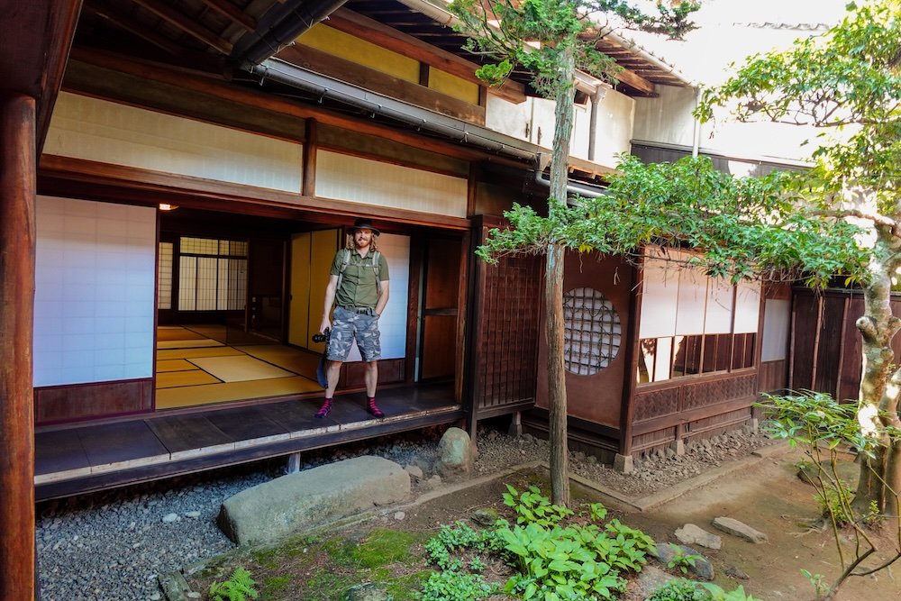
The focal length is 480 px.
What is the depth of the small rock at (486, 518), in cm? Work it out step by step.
Edge pixels: (470, 517), (499, 515)
Actual span: about 25.4 cm
Span in pixels = sqrt((499 - 470)^2 + (517 - 515)^2) = 29 px
Depth = focal length * actual span / span in pixels = 480 * 25.4 / 29 = 420.4 cm
